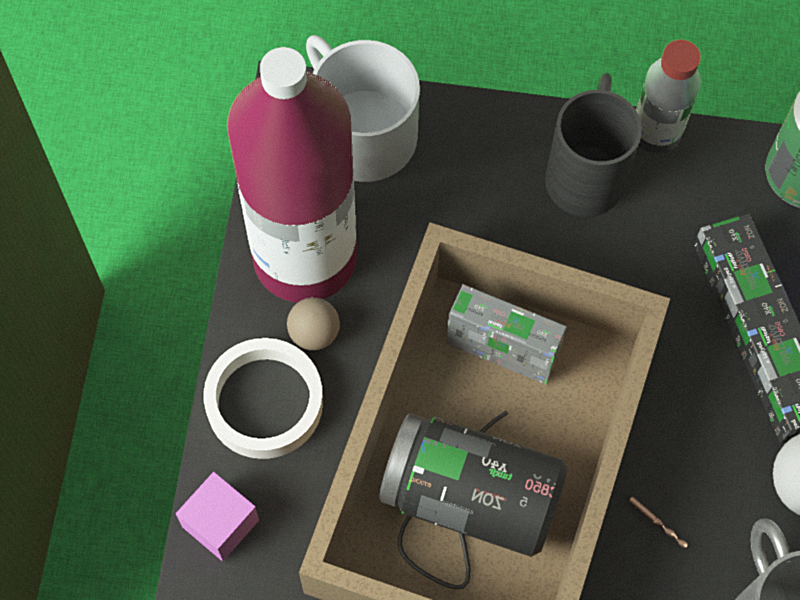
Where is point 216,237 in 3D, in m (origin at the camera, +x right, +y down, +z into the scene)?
(-0.239, -0.082, 2.045)

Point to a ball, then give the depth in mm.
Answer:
[313,323], 1261 mm

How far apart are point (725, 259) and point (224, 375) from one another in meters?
0.42

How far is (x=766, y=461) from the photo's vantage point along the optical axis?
4.150 ft

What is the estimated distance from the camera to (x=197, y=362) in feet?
6.50

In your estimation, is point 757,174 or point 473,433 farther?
point 757,174

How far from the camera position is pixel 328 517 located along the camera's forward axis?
1.17m

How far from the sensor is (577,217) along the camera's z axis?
52.93 inches

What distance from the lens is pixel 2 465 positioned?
5.407 feet

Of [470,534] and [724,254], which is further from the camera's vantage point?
[724,254]

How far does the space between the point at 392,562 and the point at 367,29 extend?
1.10 metres

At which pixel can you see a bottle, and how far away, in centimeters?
(669, 96), 128.2 centimeters

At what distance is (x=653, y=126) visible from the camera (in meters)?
1.33

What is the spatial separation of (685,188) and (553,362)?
0.22m

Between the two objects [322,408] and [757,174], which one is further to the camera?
[757,174]

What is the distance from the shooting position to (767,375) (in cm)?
125.3

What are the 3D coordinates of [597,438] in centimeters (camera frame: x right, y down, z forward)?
(16.0, 11.2, 126.8)

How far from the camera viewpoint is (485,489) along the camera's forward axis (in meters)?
1.17

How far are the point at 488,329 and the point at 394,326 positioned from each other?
0.07m
